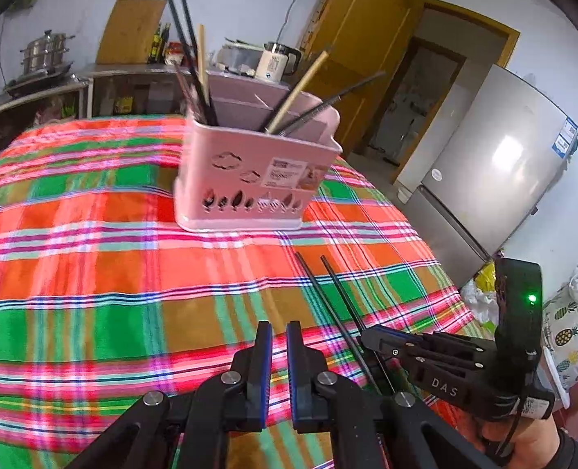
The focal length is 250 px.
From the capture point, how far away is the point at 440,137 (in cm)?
236.5

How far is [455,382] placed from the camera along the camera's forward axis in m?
0.112

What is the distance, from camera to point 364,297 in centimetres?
25.5

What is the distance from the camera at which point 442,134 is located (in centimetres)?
233.6

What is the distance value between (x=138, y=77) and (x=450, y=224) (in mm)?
1781

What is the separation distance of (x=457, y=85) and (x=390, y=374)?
10.438ft

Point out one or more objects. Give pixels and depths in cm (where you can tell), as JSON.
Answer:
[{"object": "chopsticks", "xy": [312, 282], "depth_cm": 24.3}, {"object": "yellow door", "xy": [367, 59], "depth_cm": 142.8}, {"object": "basket", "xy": [252, 174], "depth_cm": 22.4}, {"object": "steel pot", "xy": [43, 55]}, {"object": "silver fridge", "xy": [502, 161]}, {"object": "kettle", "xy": [277, 61], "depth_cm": 111.1}]

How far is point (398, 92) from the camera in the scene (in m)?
2.972

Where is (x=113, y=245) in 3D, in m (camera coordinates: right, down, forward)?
(-0.156, 0.006, 0.185)

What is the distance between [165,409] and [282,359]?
13.0 centimetres

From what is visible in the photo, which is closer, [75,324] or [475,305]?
[75,324]

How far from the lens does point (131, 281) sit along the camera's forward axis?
171 millimetres

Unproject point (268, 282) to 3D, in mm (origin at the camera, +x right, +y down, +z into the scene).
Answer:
(-19, 43, 224)

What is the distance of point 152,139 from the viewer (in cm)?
33.0

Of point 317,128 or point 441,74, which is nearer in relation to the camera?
point 317,128

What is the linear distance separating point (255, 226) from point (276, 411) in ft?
0.608

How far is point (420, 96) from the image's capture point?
10.021ft

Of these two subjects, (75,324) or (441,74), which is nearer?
(75,324)
